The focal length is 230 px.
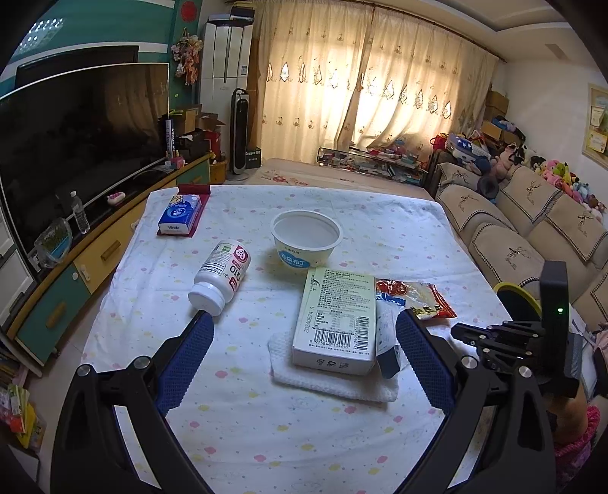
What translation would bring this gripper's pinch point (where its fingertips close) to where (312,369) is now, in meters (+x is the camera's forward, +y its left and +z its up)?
(0.065, -0.010, -0.075)

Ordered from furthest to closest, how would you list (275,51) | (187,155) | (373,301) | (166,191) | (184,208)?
(275,51) > (187,155) > (166,191) > (184,208) > (373,301)

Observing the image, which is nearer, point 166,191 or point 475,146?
point 166,191

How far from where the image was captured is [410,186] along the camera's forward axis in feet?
7.464

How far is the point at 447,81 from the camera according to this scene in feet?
5.967

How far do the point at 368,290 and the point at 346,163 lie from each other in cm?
242.5

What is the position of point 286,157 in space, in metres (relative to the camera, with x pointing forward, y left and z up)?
(2.702, 0.185, 1.140)

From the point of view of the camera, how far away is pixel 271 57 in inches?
78.88

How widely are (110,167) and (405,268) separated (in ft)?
5.642

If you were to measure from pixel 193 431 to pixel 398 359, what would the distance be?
0.179 meters

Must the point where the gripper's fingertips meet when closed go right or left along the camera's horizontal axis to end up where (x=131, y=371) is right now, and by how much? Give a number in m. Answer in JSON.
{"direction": "left", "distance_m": 0.058}

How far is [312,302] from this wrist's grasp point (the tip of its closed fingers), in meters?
0.100

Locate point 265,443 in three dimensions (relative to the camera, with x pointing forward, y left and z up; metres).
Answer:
(0.141, 0.029, -0.158)

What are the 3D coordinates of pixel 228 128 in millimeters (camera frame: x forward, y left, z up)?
(2086, 752, 1254)

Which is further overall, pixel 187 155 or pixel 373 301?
pixel 187 155

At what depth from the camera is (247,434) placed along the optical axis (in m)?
0.145

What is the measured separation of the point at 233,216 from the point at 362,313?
27.7cm

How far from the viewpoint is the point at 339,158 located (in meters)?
2.433

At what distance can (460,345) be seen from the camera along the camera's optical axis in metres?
0.230

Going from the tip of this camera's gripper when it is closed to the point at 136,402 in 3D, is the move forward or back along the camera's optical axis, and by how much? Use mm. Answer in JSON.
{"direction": "back", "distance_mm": 86}

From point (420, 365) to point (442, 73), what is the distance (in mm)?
3155

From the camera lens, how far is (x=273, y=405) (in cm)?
17.0

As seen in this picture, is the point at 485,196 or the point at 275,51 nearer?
the point at 485,196

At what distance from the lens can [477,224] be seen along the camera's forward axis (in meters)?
1.313

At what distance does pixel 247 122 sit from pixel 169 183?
1236mm

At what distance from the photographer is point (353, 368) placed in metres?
0.186

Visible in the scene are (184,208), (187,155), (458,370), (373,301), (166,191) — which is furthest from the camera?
(187,155)
